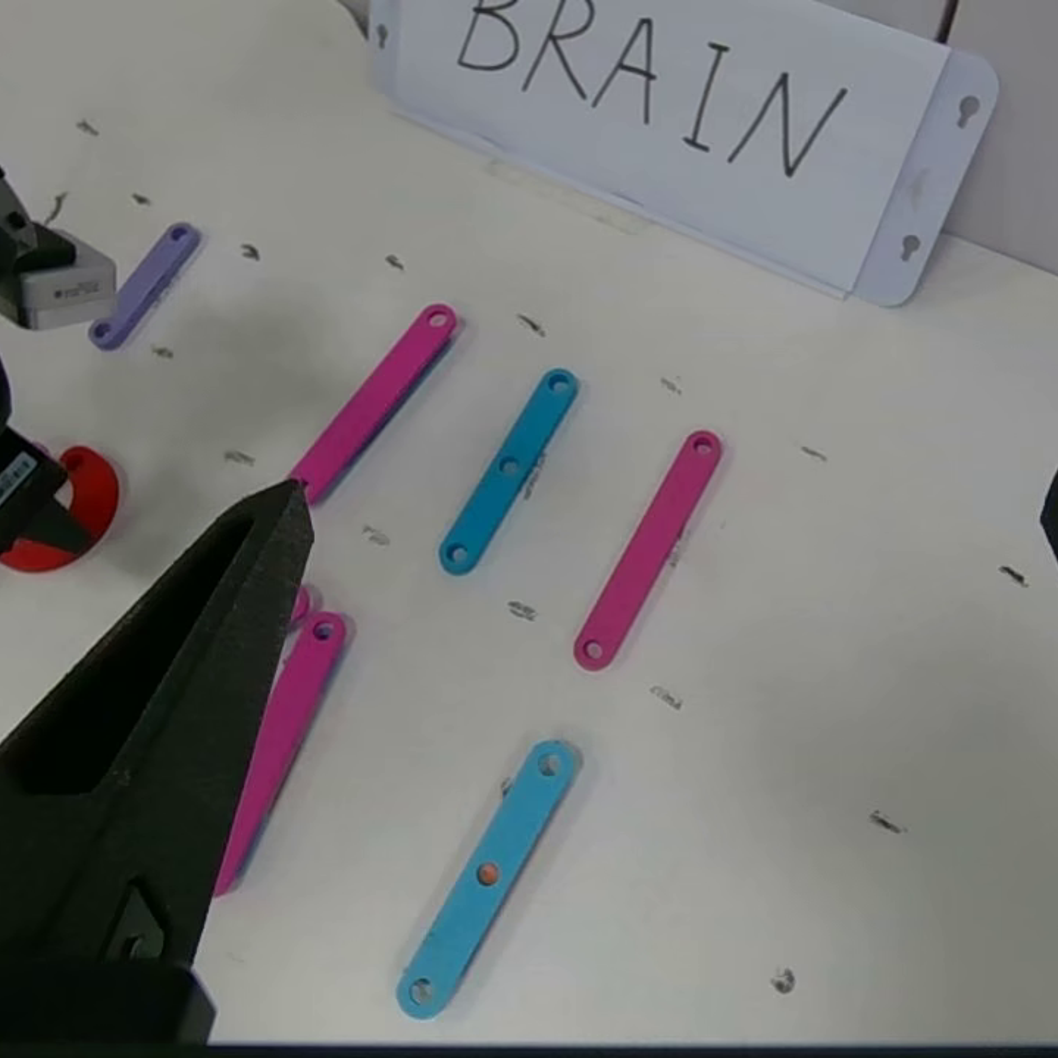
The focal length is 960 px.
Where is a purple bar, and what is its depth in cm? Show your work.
Position in the image: (150, 281)
Opposite edges: (97, 347), (193, 227)
Size in pixels = √((193 - 97)² + (347 - 227)²) = 154 px
True size ≈ 8.7 cm
Distance from the camera = focal length · true size / size in pixels = 960 · 8.7 / 154 = 54.2 cm
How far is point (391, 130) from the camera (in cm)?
56.4
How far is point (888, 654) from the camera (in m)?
0.421
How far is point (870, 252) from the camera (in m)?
0.475
